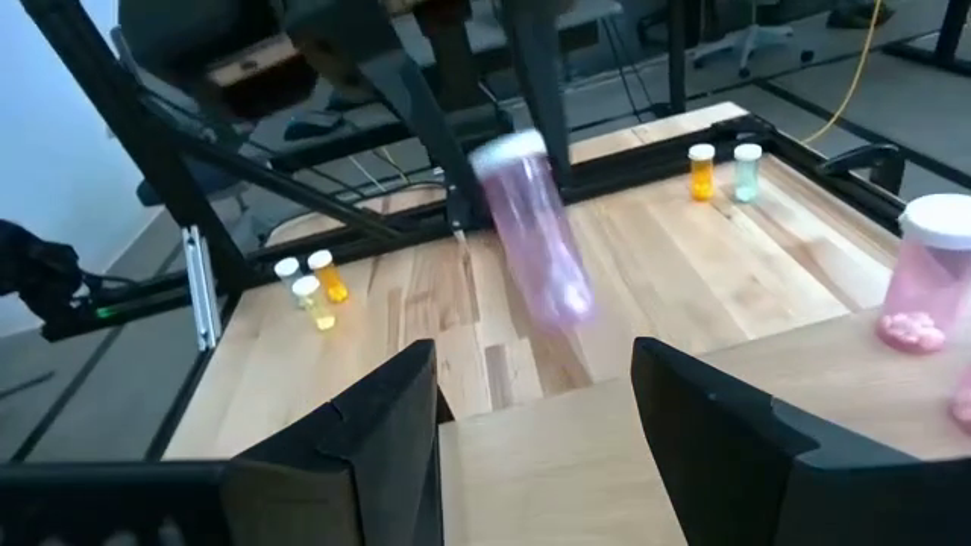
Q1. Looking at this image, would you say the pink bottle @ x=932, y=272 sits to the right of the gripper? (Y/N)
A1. Y.

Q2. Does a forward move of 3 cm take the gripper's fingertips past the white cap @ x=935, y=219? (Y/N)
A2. N.

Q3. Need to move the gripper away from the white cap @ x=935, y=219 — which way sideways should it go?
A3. Left.

